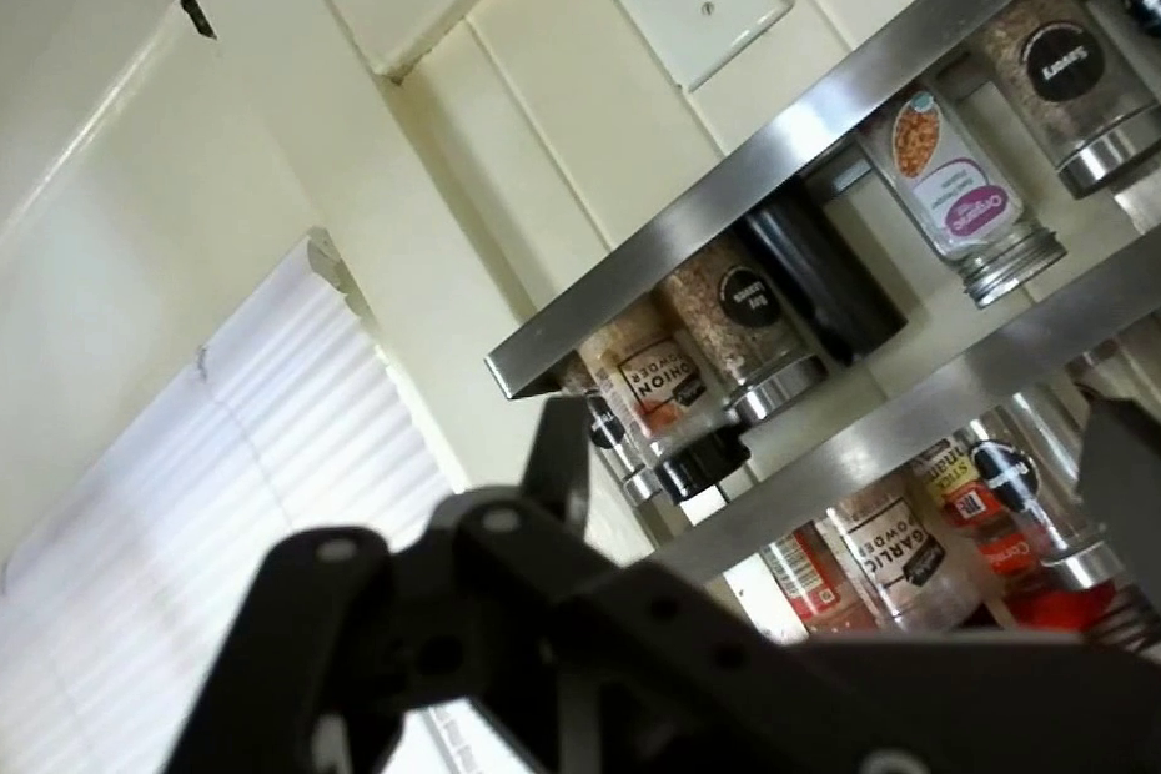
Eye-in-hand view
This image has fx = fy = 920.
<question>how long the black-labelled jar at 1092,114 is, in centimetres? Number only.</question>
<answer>8.0</answer>
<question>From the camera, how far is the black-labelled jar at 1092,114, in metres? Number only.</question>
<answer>0.346</answer>
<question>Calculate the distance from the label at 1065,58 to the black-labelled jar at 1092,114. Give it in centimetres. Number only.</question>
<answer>2.4</answer>
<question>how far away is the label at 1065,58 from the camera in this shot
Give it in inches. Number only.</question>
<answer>13.6</answer>
